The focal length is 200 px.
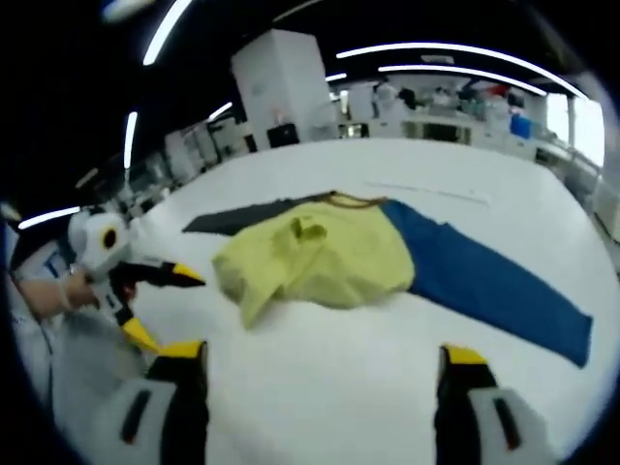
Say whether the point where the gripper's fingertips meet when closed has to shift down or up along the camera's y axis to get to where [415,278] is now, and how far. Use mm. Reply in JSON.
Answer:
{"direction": "up", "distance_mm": 22}

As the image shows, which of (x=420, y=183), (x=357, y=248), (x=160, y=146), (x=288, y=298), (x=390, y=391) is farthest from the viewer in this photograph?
(x=160, y=146)

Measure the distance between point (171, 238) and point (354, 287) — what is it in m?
0.598

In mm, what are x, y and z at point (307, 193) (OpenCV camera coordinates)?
(-29, -145, 498)

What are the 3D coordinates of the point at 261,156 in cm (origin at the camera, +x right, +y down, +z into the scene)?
(-39.9, -64.6, 124.3)

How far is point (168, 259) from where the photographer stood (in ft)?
1.379

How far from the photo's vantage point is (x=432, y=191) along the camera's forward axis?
38.3 cm

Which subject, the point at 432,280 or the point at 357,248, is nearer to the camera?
the point at 432,280

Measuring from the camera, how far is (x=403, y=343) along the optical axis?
17.1cm

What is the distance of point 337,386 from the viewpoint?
15.4 cm

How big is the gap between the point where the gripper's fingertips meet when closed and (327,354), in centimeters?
7.2

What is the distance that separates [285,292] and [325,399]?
13.8 cm

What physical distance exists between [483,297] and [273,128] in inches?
113.91

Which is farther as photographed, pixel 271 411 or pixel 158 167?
pixel 158 167

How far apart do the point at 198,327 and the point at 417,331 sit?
0.279 m

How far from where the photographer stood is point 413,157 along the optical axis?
58.8 cm

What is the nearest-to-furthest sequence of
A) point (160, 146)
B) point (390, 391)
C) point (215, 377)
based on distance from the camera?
1. point (390, 391)
2. point (215, 377)
3. point (160, 146)

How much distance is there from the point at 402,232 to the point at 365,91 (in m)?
2.404

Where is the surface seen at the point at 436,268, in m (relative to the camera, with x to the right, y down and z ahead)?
(0.148, 0.023, 0.226)

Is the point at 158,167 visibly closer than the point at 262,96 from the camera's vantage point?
No

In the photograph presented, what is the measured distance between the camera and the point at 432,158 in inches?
21.95

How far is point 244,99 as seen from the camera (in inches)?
94.72

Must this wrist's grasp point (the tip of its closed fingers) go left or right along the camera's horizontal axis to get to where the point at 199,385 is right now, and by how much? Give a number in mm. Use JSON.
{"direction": "left", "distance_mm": 61}

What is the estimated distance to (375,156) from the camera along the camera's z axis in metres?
0.653

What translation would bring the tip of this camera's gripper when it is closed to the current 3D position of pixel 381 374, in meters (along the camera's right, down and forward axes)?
(0.045, 0.057, 0.025)

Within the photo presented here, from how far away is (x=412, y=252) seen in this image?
25.7cm

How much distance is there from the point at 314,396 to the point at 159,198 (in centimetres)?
571.1
